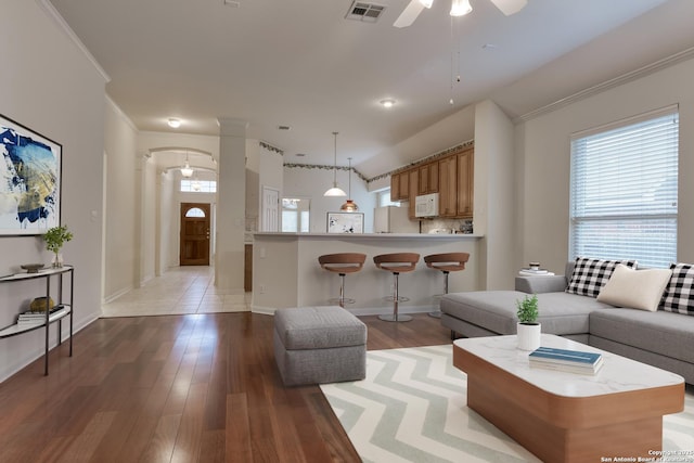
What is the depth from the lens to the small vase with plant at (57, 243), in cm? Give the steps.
Edge pixels: (58, 225), (58, 267)
Physical span across the line of sight ≈ 34.7 cm
Span in the image = 267 - 225 = 42 px
Focal length ≈ 390 px
Distance from the camera = focal length * physical span / span in the image = 390 * 34.7 / 42 = 322.2 cm
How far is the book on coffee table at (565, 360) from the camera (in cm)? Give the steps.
Edge pixels: (528, 355), (600, 364)
Physical span across the line of sight ≈ 36.6 cm
Span in the image = sqrt((600 - 528)^2 + (364 - 355)^2) = 73 px
Distance from the camera = focal length * physical span / span in the image = 390 * 36.6 / 73 = 195.5 cm
